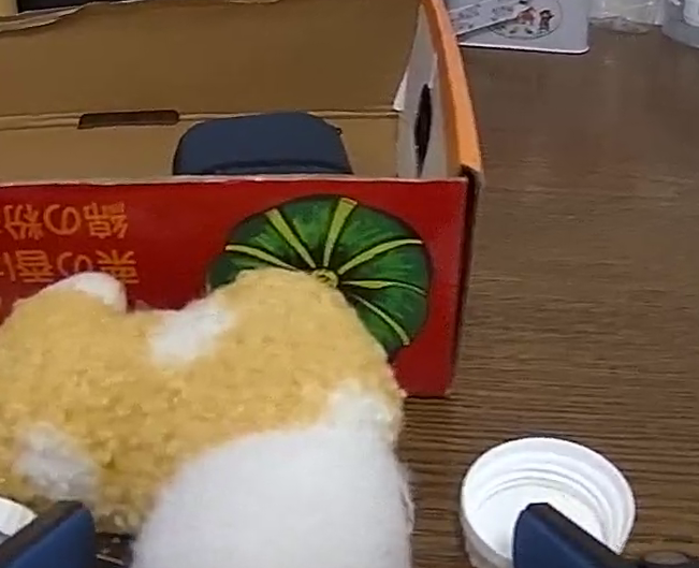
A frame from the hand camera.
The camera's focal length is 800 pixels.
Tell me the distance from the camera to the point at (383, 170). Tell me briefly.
36.1 cm or so.
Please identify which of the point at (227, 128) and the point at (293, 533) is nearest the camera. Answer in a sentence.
The point at (293, 533) sits closer.
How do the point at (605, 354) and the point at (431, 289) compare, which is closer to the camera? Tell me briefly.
Closer: the point at (431, 289)
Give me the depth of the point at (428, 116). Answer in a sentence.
It's 29.9 cm away.
